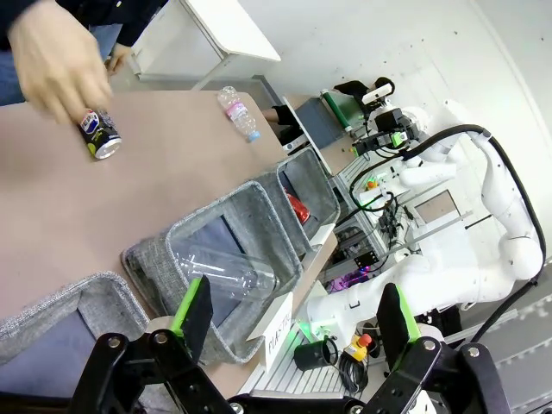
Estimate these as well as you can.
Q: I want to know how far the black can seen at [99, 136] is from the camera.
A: 0.437 m.
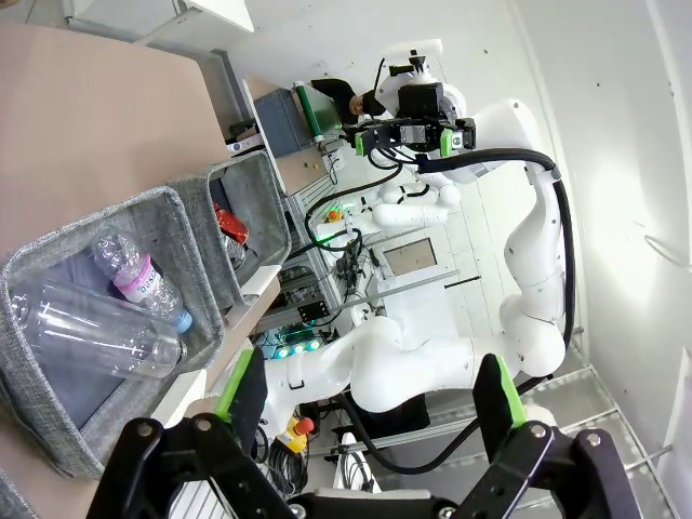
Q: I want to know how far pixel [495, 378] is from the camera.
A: 0.121 m.
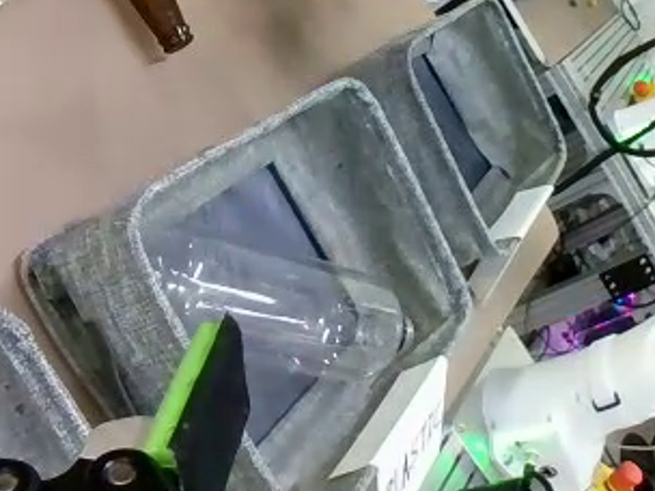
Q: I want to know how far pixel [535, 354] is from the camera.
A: 2.309 m.
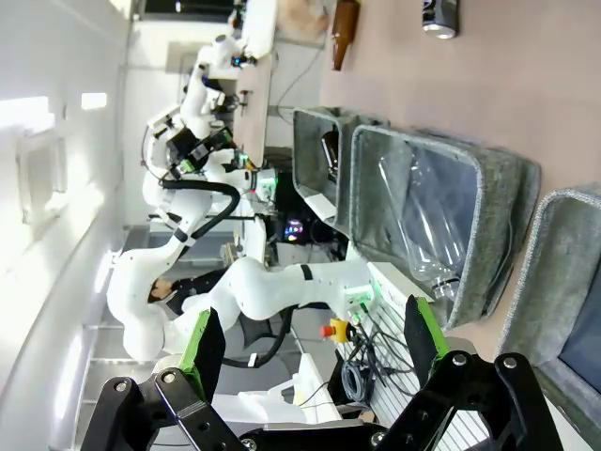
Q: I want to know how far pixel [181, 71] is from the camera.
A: 4.795 m.
